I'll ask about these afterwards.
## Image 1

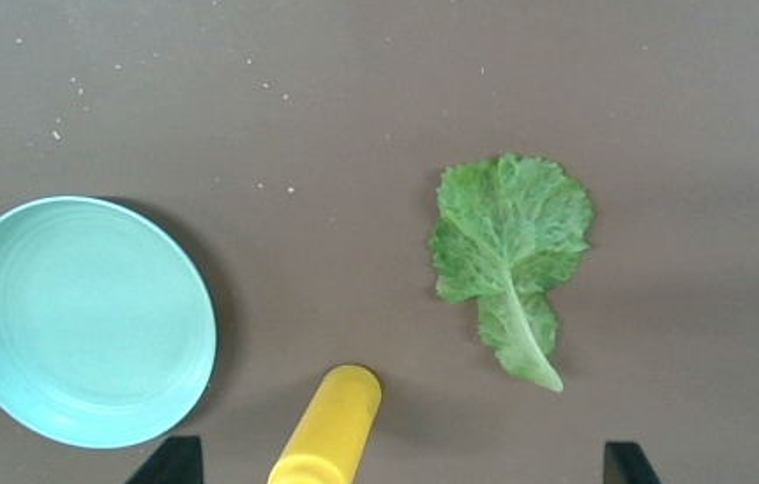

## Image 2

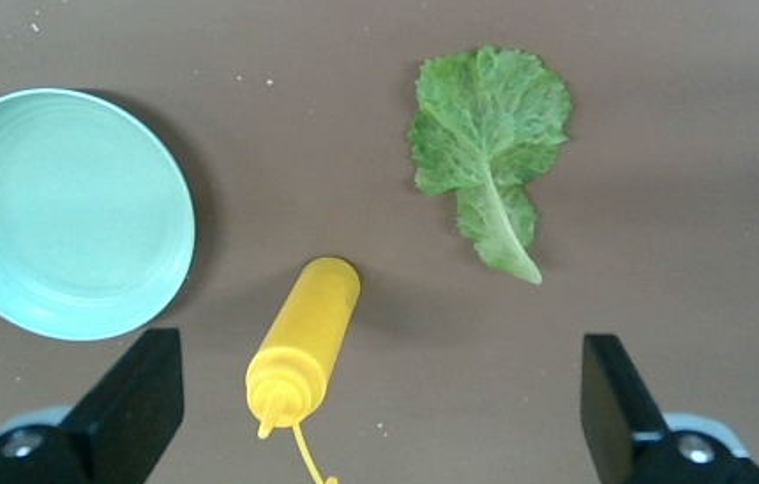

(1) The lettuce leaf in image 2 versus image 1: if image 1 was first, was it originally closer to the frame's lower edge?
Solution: yes
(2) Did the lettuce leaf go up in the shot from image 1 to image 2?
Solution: yes
